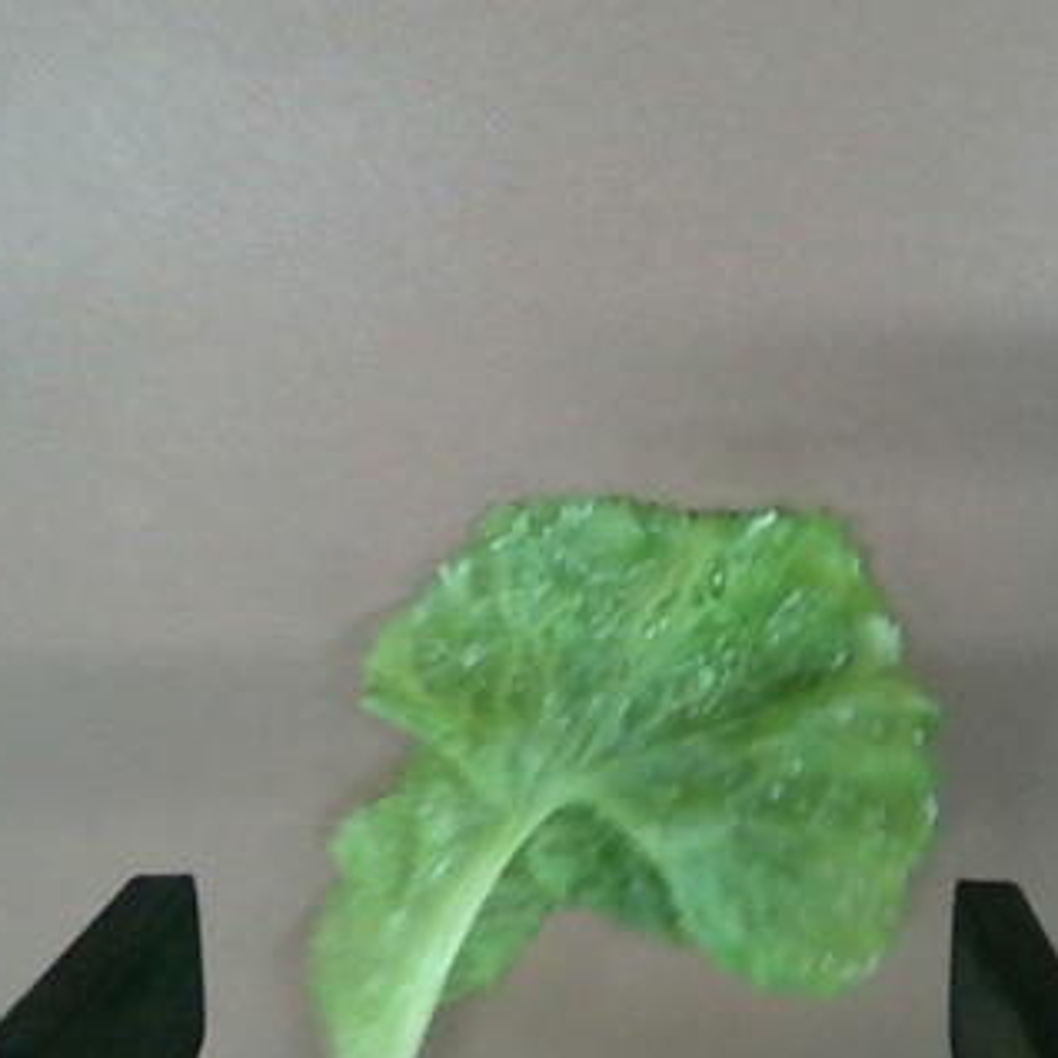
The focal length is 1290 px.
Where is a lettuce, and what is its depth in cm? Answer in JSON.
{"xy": [670, 726], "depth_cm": 29.3}
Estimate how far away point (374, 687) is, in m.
0.296
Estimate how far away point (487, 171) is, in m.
0.286
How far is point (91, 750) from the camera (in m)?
0.303
